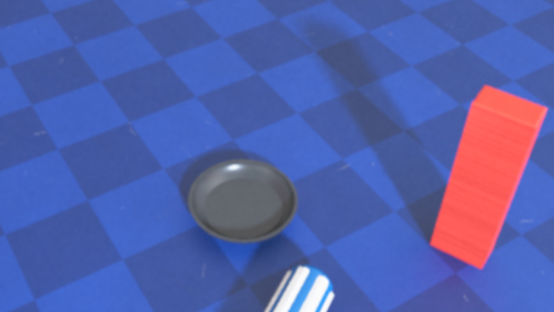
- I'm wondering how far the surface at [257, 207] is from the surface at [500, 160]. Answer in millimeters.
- About 123 mm
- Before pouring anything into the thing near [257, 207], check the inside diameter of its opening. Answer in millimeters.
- About 52 mm
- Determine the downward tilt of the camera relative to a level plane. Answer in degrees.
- About 45 deg
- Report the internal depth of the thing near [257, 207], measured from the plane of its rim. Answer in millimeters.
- About 7 mm
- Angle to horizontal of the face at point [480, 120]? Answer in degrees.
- About 90 deg
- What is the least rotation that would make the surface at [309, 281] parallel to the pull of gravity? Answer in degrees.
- About 83 deg
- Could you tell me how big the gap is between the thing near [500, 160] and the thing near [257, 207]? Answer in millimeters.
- About 66 mm
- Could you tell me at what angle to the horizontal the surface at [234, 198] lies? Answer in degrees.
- About 0 deg
